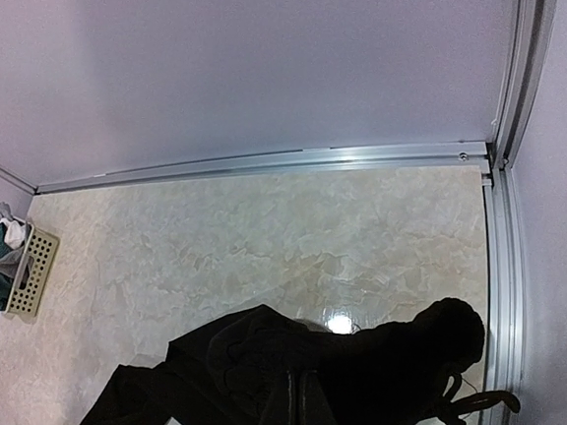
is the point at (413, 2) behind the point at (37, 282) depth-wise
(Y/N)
N
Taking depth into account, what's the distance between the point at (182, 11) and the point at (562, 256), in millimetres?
Straight line: 433mm.
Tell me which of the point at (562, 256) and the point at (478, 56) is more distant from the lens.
The point at (478, 56) sits farther back.
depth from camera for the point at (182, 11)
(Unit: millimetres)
The depth is 287mm.
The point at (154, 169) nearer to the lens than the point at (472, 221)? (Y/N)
N
